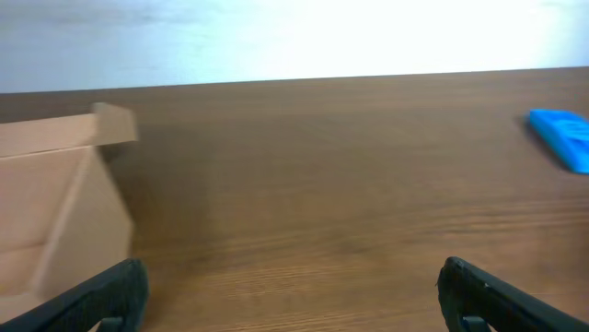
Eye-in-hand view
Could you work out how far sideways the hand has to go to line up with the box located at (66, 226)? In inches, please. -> Left 5.7 inches.
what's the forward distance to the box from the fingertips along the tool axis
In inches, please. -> 3.2 inches.
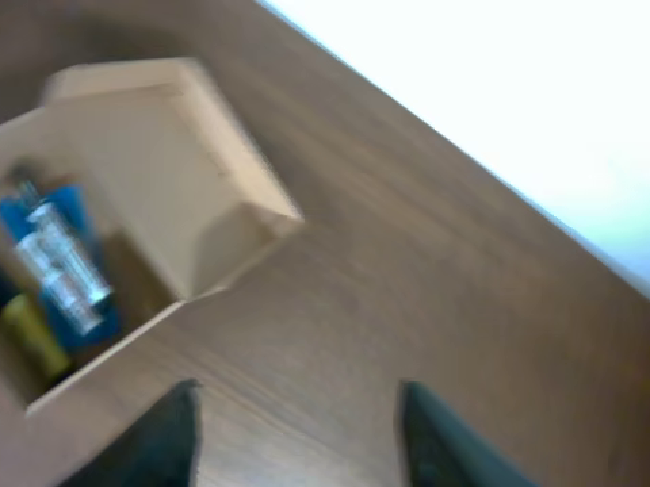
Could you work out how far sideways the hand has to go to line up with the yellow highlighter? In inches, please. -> Left 10.3 inches.
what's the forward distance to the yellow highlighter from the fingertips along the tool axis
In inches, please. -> 10.1 inches.
